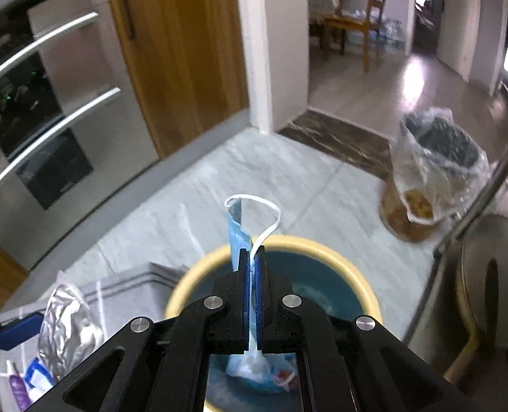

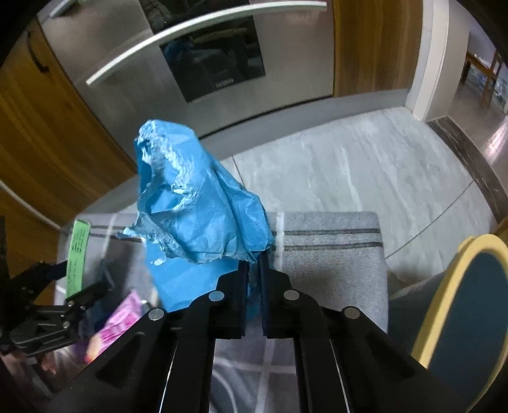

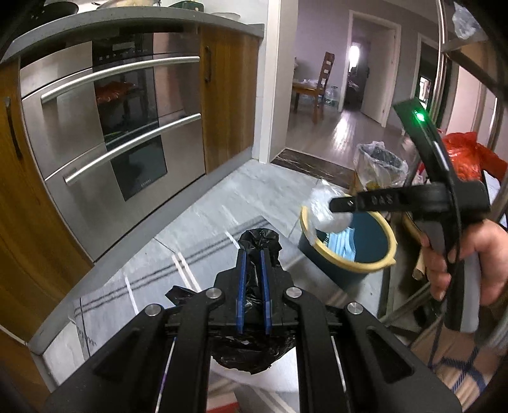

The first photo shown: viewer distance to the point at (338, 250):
57.6 cm.
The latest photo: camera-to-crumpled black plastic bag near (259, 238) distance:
14.2 cm.
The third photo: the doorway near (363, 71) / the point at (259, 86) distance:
368.4 cm.
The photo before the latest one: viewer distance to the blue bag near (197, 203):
9.2 cm.
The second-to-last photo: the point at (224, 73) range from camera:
34.2 cm.
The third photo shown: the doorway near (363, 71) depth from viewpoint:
280.8 cm.
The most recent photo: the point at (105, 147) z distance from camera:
38.9 cm.
